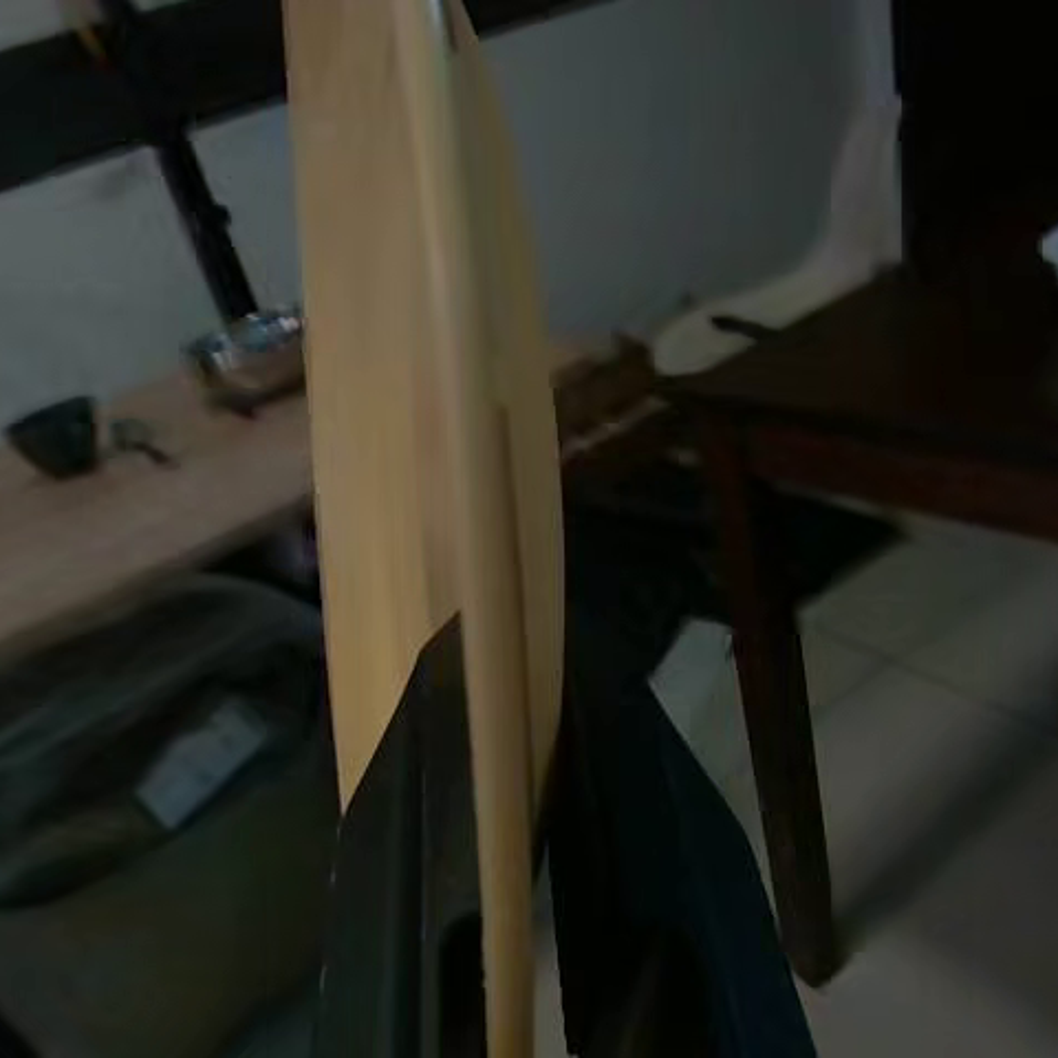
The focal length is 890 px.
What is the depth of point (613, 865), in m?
0.07
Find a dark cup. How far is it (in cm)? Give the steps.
Location: (58, 439)
Endpoints: (18, 451), (95, 432)
Size in pixels = sqrt((95 - 18)**2 + (451 - 432)**2) = 79 px
Real size ~ 7.2 cm
Distance from the camera = focal length * real size / size in pixels = 890 * 7.2 / 79 = 81.1 cm
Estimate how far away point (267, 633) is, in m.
1.00
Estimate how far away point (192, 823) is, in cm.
82.3
